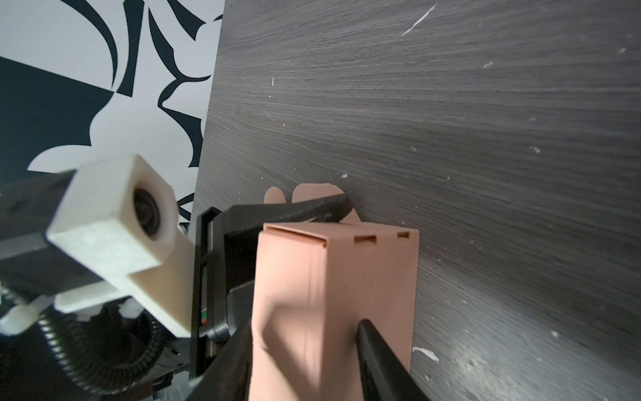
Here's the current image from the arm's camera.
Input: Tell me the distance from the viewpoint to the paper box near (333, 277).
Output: Roughly 3.3 inches.
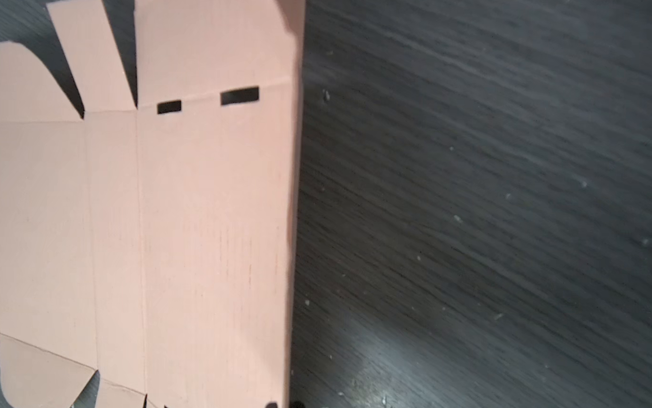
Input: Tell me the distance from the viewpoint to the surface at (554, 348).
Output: Roughly 4.7 inches.
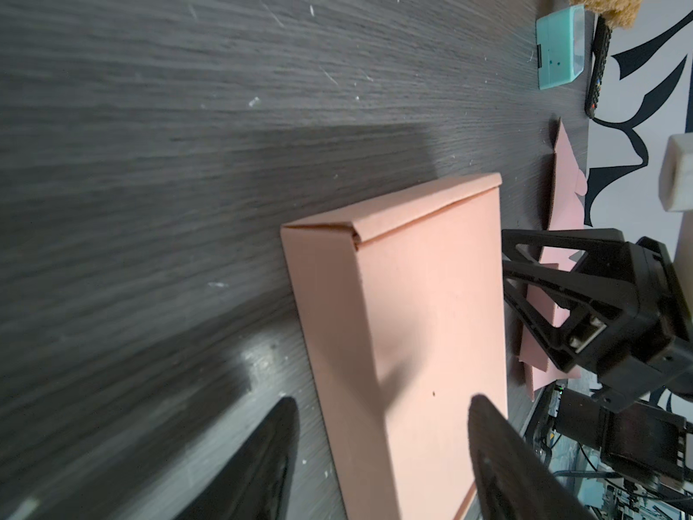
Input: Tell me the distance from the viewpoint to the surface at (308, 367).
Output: Roughly 4.9 inches.
